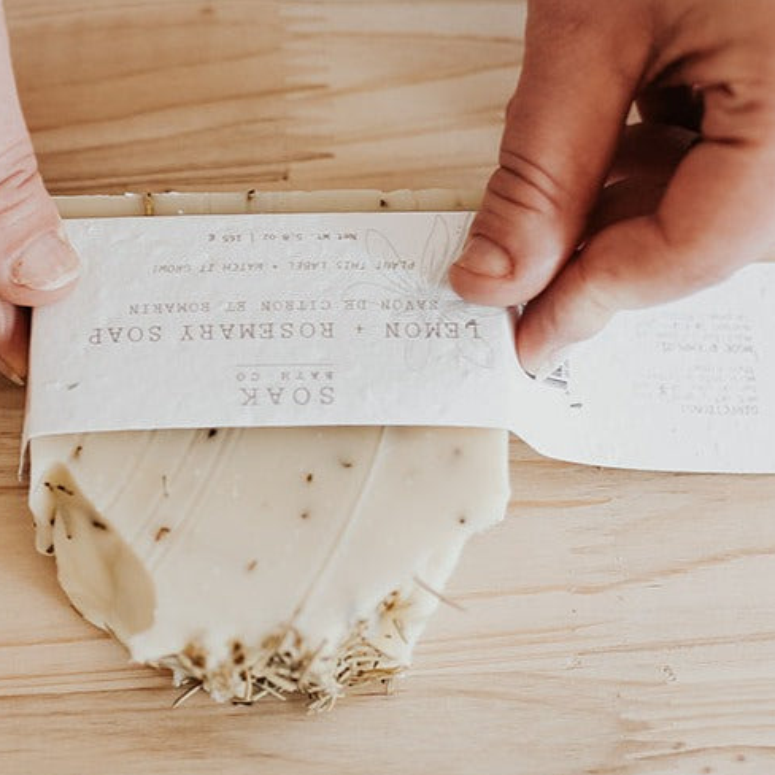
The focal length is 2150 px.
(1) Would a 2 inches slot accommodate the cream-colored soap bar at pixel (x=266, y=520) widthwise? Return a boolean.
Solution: False
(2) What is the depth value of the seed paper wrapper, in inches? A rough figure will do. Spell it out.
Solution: Sixteen inches
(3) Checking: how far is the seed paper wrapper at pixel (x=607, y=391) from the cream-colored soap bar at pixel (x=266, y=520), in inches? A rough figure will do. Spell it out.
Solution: Three inches
